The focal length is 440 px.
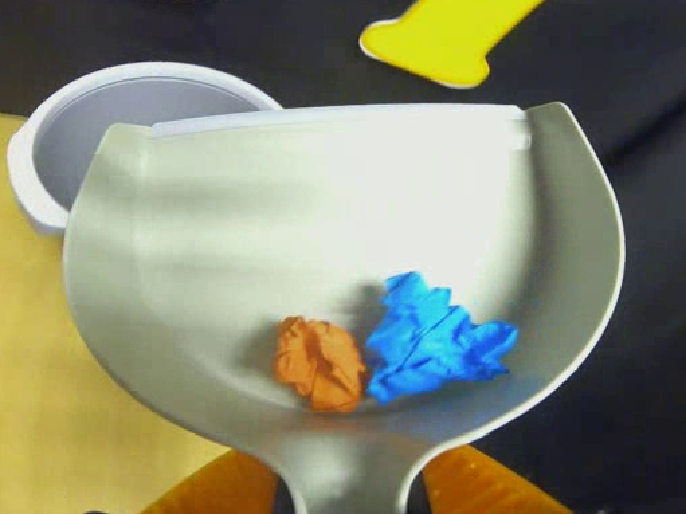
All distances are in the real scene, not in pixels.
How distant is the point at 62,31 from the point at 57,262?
32.0 cm

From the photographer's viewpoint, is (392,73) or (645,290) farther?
(645,290)

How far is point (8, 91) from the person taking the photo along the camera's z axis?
0.449m

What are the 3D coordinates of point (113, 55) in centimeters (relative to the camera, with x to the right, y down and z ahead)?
(-27.9, -27.1, 41.1)

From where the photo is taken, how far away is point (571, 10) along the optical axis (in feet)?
1.046

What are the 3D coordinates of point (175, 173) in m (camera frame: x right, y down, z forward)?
(-0.078, -0.043, 0.186)

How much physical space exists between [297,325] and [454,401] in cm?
6.7

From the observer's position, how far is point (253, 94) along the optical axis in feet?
1.245

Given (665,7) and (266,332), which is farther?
(665,7)

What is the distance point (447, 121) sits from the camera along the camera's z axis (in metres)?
0.181

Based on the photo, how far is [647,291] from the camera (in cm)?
52.4

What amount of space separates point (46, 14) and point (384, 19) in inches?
15.37

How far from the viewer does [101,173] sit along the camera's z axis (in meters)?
0.165

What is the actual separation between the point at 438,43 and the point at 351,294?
35.5cm

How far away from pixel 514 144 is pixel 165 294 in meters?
0.172

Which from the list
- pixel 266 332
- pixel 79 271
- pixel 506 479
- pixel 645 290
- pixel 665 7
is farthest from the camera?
pixel 645 290

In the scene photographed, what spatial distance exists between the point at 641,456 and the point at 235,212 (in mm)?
800

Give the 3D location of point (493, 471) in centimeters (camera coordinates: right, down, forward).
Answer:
(4.2, 7.0, 10.3)

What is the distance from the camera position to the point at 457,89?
455mm

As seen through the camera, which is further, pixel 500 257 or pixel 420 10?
pixel 420 10

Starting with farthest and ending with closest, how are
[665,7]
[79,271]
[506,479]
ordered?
[665,7]
[79,271]
[506,479]

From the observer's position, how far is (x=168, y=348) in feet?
0.508

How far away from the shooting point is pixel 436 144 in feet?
0.596
